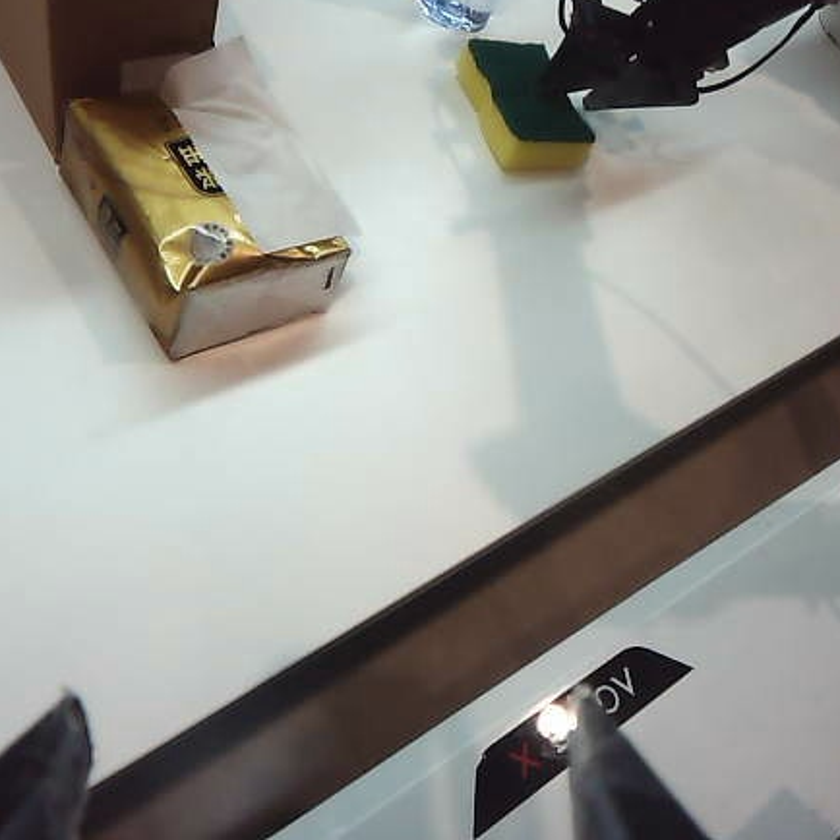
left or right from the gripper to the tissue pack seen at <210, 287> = Left
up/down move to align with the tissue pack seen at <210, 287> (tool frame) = Down 0.090 meters
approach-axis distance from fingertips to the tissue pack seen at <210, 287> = 0.331 meters
